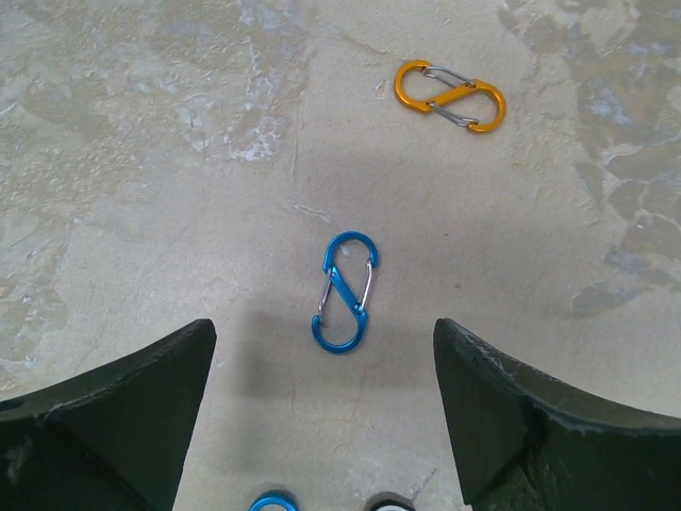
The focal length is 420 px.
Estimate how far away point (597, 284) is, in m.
0.184
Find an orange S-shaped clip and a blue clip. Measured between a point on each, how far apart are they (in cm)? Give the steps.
Orange S-shaped clip: pixel (469, 87), depth ≈ 18.3 cm
Blue clip: pixel (355, 306), depth ≈ 17.6 cm
Offset across the image ≈ 10.9 cm
Depth offset = 18.3 − 17.6 = 0.7 cm
Distance = √(offset across the image² + depth offset²) = √(10.9² + 0.7²) = 10.9 cm
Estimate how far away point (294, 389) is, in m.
0.176
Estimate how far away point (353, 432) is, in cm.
17.6
